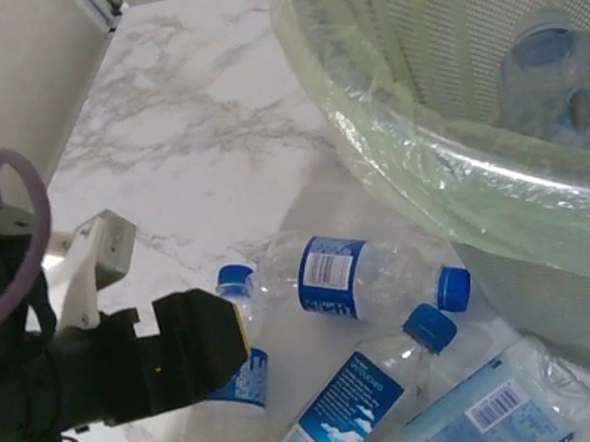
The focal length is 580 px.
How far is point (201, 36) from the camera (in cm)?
67.9
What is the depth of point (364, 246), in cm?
41.1
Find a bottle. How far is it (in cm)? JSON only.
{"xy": [376, 388], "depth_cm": 36.0}
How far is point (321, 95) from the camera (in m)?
0.19
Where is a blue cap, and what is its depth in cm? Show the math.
Location: (429, 325)
Opposite edges: (412, 314), (450, 342)
Size in pixels = √((450 - 412)² + (342 - 314)²) = 47 px
Actual size ≈ 3.0 cm
Depth = focal length × actual size / size in pixels = 580 × 3.0 / 47 = 37.0 cm
